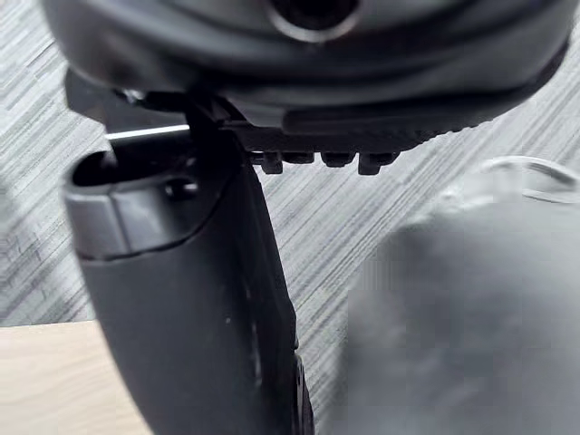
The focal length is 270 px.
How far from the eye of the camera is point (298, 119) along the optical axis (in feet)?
0.173

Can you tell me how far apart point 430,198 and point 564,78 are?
36.0cm

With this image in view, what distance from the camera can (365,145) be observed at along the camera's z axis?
7.2 cm

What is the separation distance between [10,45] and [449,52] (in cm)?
162.1

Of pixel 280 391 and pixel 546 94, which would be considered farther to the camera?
pixel 546 94

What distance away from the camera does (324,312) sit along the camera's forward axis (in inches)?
22.19

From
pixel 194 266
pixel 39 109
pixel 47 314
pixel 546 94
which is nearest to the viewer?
pixel 194 266

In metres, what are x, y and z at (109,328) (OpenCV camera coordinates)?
(-0.031, 0.018, 0.046)

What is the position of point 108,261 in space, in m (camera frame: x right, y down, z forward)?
(-0.029, 0.006, 0.042)

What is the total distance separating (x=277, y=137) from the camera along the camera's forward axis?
0.070 metres

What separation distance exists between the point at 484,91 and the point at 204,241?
0.177ft

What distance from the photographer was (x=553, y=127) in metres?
0.523

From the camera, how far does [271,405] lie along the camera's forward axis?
0.059m

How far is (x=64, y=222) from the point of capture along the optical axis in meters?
0.751

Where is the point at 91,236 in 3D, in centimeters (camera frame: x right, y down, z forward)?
(-3.1, 0.2, 4.1)

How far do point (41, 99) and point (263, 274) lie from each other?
1.238 m

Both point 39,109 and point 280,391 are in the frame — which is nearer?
point 280,391

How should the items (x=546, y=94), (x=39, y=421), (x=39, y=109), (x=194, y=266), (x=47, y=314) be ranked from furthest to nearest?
(x=39, y=109) → (x=47, y=314) → (x=546, y=94) → (x=39, y=421) → (x=194, y=266)

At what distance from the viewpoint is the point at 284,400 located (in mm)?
64

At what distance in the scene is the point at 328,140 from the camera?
0.235 feet

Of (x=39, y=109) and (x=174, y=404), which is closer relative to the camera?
(x=174, y=404)

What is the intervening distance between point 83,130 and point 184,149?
99.5 cm
